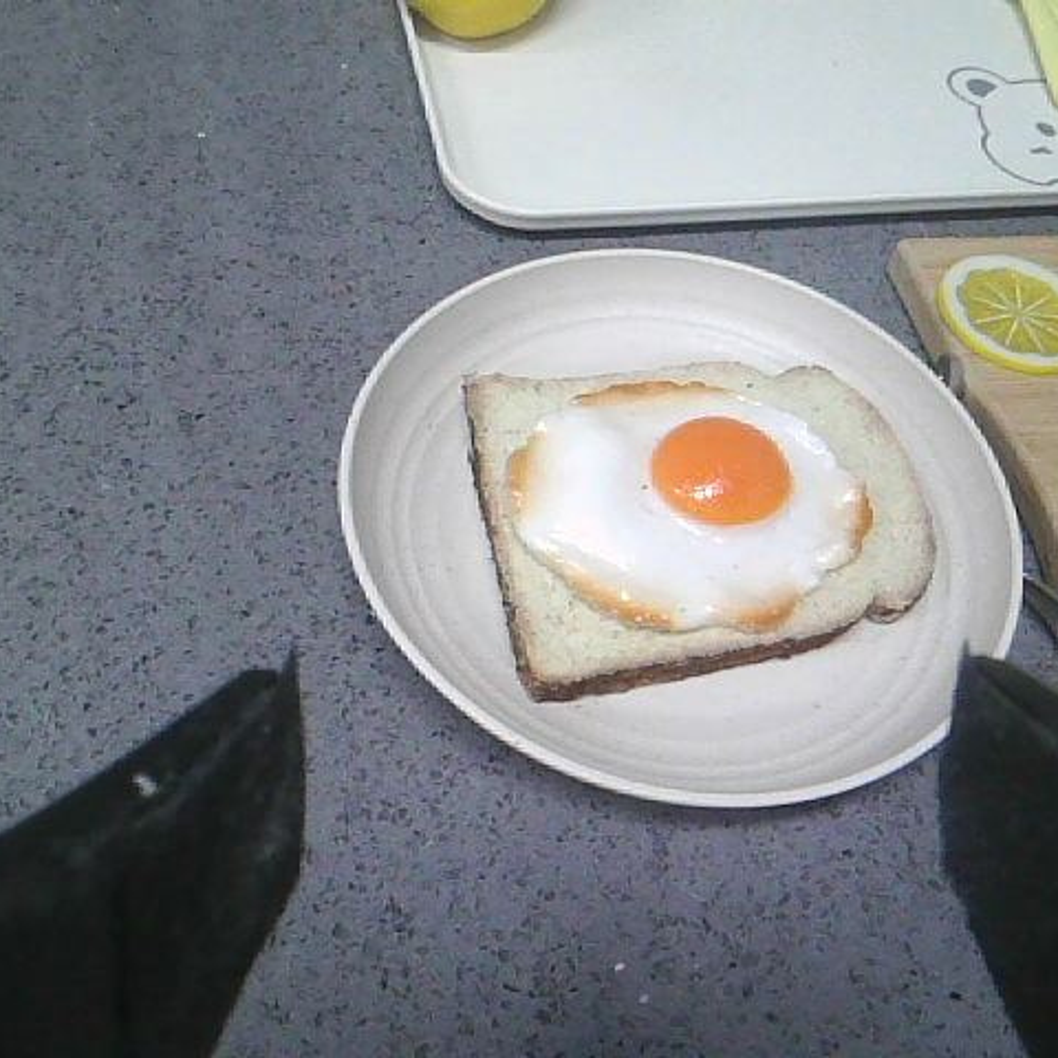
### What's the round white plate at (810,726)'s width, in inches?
Roughly 8in.

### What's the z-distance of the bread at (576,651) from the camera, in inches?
Roughly 11in.

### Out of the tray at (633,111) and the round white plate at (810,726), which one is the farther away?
The tray.

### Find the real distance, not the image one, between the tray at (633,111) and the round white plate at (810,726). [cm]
Roughly 30cm.

